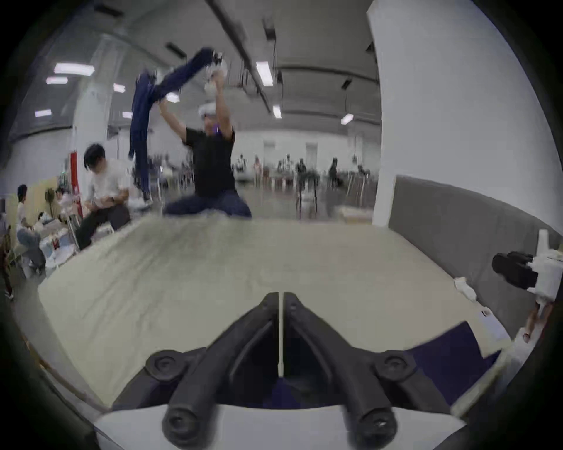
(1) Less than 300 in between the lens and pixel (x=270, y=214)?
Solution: yes
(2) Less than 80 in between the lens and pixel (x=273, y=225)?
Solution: yes
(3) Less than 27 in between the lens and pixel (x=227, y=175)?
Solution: no
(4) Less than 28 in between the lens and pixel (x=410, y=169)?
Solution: no
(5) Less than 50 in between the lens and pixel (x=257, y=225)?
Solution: yes
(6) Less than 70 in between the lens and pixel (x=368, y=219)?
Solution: no
